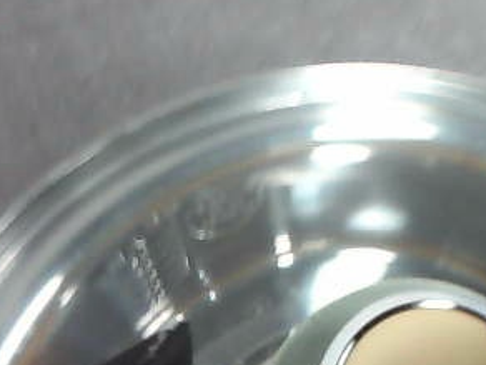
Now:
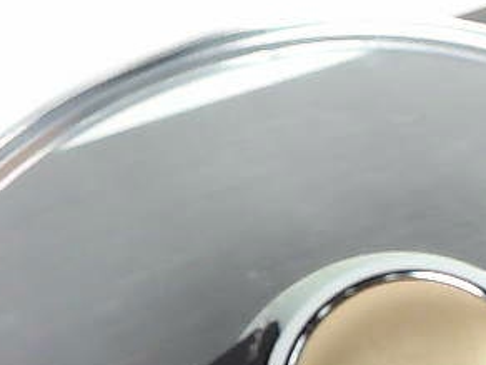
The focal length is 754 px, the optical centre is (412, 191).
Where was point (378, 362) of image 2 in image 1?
moved
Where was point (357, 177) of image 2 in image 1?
out of view
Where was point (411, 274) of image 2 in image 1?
moved
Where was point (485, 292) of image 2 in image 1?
moved
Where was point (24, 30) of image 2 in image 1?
out of view
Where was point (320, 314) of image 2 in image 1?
moved
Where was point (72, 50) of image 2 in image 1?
out of view
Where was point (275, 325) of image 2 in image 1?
on the gripper
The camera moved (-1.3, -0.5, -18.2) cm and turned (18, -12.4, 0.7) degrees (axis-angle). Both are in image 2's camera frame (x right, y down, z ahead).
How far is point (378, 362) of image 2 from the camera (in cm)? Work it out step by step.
Same point in image 1: it moved, so can't triangulate
Estimated depth ≈ 10.6 cm
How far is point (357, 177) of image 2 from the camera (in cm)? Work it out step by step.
Same point in image 1: out of view, so can't triangulate
Estimated depth ≈ 70.2 cm
